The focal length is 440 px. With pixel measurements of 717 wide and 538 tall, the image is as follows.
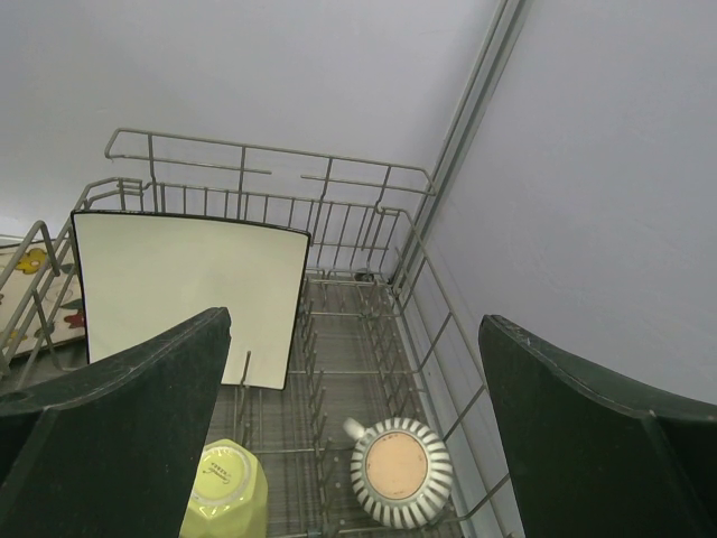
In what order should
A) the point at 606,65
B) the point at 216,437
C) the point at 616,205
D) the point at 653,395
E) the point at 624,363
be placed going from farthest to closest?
the point at 216,437 → the point at 606,65 → the point at 616,205 → the point at 624,363 → the point at 653,395

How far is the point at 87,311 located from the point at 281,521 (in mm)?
289

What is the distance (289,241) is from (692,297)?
0.349 m

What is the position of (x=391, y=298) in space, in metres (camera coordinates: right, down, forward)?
(0.055, 0.053, 0.772)

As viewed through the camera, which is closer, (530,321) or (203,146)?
(530,321)

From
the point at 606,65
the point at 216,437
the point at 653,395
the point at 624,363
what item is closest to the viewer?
the point at 653,395

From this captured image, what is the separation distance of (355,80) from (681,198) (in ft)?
1.419

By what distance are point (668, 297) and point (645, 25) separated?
257 millimetres

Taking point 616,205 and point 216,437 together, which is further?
point 216,437

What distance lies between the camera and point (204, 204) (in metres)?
0.653

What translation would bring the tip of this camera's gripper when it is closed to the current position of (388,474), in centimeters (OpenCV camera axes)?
(2.9, 17.4, 25.8)

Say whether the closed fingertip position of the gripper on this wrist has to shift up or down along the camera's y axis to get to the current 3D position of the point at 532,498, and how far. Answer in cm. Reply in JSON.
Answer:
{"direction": "down", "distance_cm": 3.6}

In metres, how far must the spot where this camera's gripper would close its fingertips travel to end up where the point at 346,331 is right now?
0.536

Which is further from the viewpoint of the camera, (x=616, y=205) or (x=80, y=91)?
(x=80, y=91)

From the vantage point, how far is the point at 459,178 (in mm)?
707

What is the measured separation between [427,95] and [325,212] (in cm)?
23.6

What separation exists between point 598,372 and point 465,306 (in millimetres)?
567

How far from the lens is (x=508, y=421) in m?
0.118

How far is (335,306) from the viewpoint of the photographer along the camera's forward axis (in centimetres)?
71.5

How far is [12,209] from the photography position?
2.174 ft

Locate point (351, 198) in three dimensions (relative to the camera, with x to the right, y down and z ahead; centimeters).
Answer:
(-1.5, -11.4, 71.9)

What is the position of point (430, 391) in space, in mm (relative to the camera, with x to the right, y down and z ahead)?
(103, 179, 639)

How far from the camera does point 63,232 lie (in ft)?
1.601

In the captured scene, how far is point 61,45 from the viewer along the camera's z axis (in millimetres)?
537

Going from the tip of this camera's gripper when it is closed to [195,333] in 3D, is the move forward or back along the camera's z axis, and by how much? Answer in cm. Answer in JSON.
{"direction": "back", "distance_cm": 3.0}

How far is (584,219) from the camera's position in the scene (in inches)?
17.82

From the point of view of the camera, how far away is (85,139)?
0.614 m
